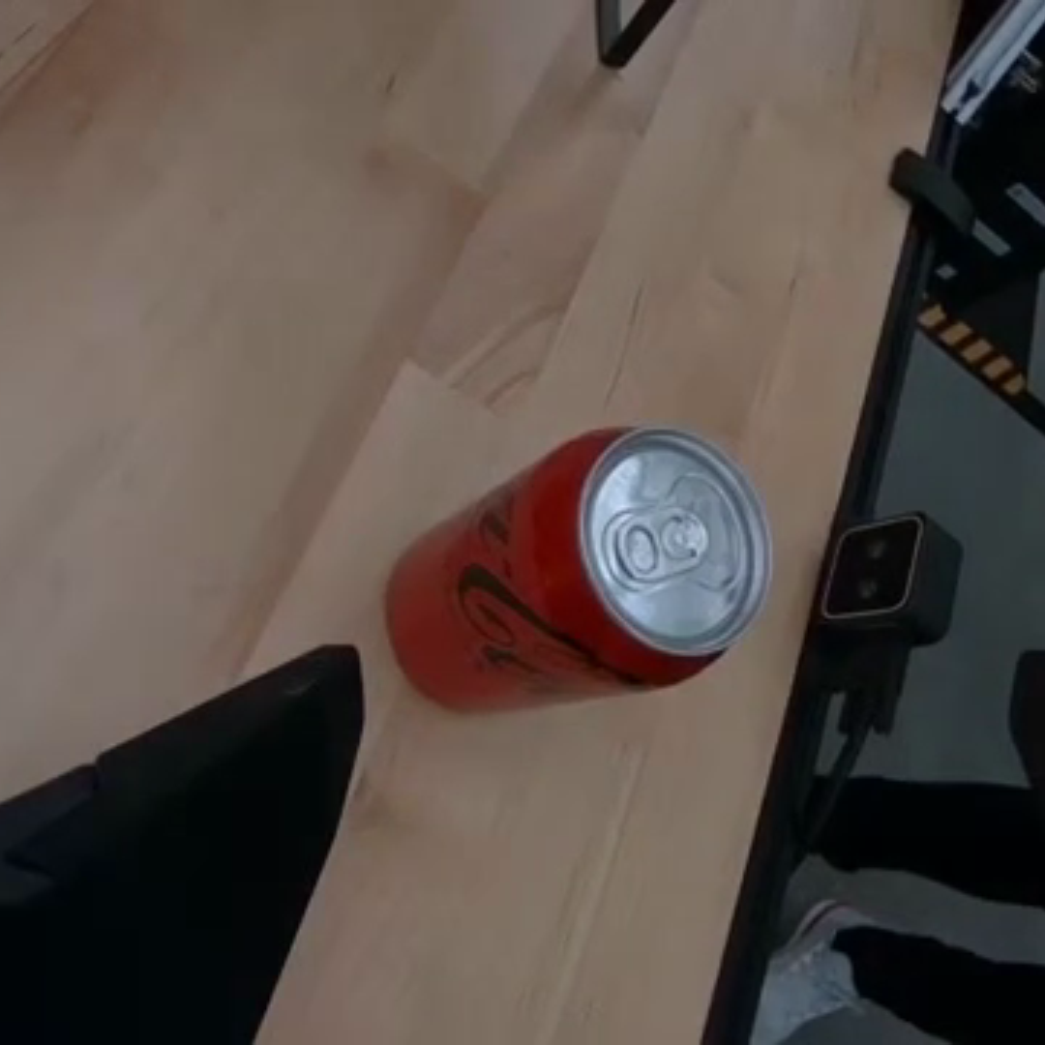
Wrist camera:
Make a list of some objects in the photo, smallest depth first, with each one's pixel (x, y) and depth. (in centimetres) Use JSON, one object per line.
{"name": "red soda can", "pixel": [619, 561], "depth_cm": 20.9}
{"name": "small black camera", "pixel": [901, 573], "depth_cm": 36.4}
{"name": "black metal bracket", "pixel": [941, 207], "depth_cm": 49.7}
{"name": "white shoe", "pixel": [808, 979], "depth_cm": 124.2}

